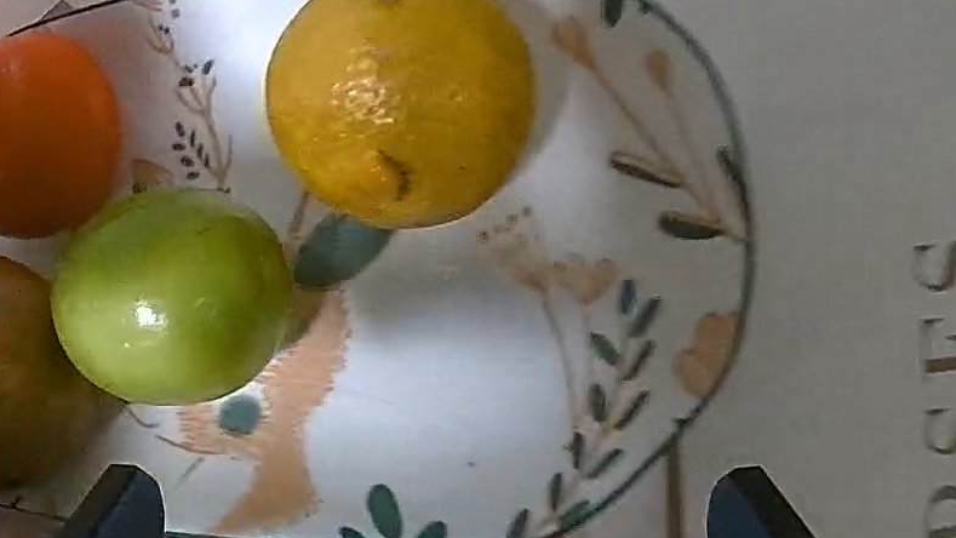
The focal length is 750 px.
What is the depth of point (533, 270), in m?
0.189
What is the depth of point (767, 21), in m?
0.195
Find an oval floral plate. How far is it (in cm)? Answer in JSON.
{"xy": [481, 378], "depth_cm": 18.7}
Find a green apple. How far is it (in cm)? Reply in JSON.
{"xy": [171, 285], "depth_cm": 15.5}
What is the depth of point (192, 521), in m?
0.177
